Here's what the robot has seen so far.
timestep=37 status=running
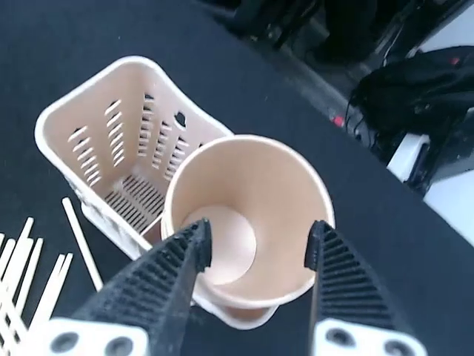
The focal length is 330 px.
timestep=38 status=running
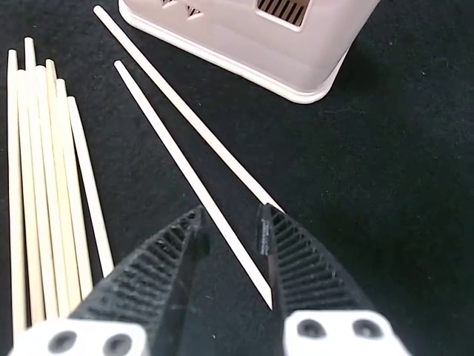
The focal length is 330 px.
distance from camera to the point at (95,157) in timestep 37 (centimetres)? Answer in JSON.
{"estimate_cm": 23.4}
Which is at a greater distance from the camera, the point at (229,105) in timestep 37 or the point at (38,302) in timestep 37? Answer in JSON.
{"estimate": "point at (229,105) in timestep 37"}
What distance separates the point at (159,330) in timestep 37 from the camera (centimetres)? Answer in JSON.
{"estimate_cm": 8.0}
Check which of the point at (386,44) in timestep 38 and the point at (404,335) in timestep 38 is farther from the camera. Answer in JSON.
{"estimate": "point at (386,44) in timestep 38"}
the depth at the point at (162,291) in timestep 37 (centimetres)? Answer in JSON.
{"estimate_cm": 9.2}
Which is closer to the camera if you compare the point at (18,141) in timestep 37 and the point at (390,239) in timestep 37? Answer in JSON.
{"estimate": "point at (18,141) in timestep 37"}
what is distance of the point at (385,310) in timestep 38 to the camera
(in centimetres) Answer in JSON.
{"estimate_cm": 17.8}
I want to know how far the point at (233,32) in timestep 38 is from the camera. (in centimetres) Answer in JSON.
{"estimate_cm": 17.8}
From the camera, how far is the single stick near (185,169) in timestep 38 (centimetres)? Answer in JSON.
{"estimate_cm": 19.2}
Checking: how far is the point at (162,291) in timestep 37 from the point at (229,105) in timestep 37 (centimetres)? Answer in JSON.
{"estimate_cm": 29.8}
